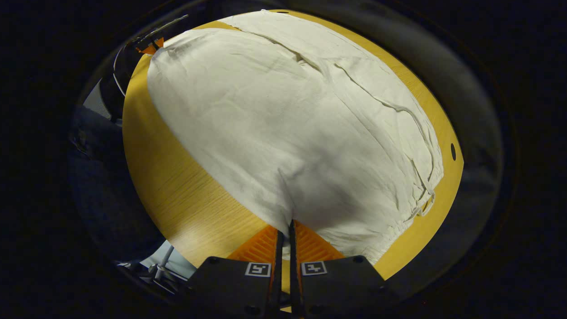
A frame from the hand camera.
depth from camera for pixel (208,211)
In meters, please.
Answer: Approximately 0.135m.
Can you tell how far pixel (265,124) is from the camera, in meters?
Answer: 0.143m or so.
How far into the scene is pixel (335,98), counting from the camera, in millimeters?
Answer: It's 154mm away.
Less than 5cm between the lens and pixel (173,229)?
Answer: No
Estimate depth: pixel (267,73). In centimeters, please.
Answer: The camera is 15.3cm from pixel (267,73).
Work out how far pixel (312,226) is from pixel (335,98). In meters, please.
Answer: 0.166m
